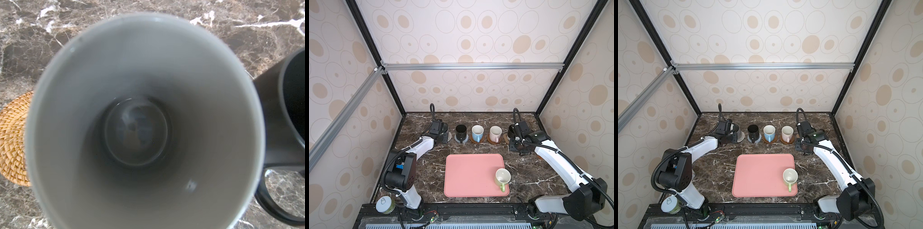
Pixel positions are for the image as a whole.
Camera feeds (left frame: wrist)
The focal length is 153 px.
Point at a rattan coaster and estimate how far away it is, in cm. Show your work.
Location: (9, 137)
Opposite edges: (9, 180), (11, 101)
Apparent span = sqrt((11 - 9)**2 + (180 - 101)**2) = 79 px
True span ~ 8.7 cm
Distance = focal length * true span / apparent span = 153 * 8.7 / 79 = 16.8 cm
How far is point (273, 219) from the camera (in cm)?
18.0
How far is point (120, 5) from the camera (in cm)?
22.8
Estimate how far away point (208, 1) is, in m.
0.238
